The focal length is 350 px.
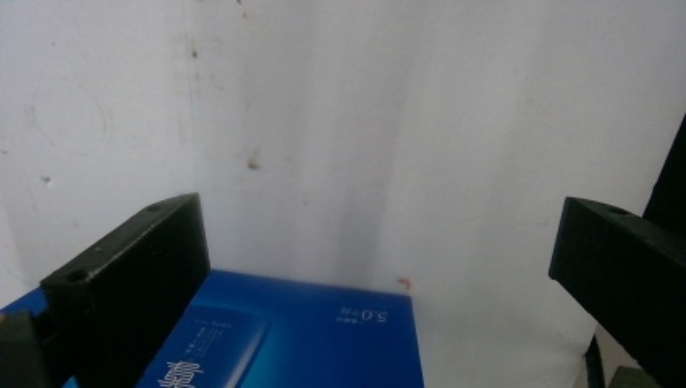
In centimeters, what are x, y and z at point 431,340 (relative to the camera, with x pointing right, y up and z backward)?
(6.8, -11.3, -27.1)

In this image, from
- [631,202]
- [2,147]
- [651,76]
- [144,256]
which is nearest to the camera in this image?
[144,256]

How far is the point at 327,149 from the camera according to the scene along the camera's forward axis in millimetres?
226

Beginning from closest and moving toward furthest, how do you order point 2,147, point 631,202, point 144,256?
point 144,256 → point 631,202 → point 2,147

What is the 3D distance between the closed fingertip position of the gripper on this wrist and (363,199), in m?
0.12

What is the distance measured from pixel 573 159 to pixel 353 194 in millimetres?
139

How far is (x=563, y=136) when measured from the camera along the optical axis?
212 millimetres

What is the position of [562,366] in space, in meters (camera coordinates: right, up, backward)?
(0.170, -0.134, -0.271)

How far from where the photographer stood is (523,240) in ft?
0.78

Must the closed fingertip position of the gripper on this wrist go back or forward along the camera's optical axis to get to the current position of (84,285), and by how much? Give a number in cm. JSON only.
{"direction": "back", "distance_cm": 6.1}

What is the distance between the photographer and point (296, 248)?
252 millimetres

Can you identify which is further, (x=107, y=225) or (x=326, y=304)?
(x=107, y=225)

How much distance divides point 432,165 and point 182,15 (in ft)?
0.58

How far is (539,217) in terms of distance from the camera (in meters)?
0.23

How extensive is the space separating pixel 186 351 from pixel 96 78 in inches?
7.03

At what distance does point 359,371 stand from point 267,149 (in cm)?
14.4

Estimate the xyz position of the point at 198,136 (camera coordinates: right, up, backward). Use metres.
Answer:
(-0.095, 0.038, -0.230)

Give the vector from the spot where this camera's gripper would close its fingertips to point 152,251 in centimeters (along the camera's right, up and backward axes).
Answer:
(-4.6, -0.4, 4.6)

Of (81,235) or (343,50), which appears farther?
(81,235)

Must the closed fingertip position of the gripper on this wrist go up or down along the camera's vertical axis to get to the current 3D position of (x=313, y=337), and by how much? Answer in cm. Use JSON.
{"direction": "down", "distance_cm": 7.8}

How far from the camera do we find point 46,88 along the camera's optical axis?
227mm

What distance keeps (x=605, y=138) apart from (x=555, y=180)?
3.6 centimetres

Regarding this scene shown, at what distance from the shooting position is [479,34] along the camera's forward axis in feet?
0.65

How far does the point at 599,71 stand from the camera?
199mm

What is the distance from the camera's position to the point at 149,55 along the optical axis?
0.706 feet

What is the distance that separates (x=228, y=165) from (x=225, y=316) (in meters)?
0.10

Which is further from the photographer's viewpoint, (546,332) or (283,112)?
(546,332)
